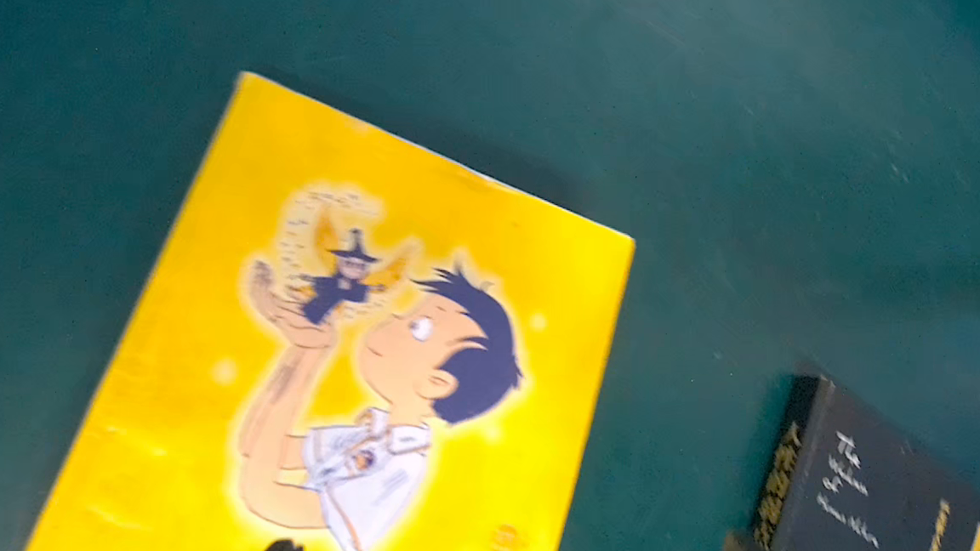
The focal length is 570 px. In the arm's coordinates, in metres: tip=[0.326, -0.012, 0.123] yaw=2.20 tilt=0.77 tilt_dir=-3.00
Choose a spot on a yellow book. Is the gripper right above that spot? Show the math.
Yellow book: pixel (324, 373)
Going straight down, the gripper lands at: (383, 413)
Error right in the image: about -0.019 m
Error up in the image: about 0.013 m
Image right, in the arm's axes = (cos(yaw), sin(yaw)) = (cos(2.20), sin(2.20)) = (-0.589, 0.808)
Image up, in the arm's axes = (-sin(yaw), cos(yaw)) = (-0.808, -0.589)
Move = error right * image right + error up * image up = -0.019 * (-0.589, 0.808) + 0.013 * (-0.808, -0.589) = (0.001, -0.023) m
Goal = tip + move = (0.326, -0.012) + (0.001, -0.023) = (0.327, -0.035) m
Length of the move = sqrt(0.001^2 + (-0.023)^2) = 0.023 m
Lined up (within 0.02 m)? 0.023 >= 0.02, so no
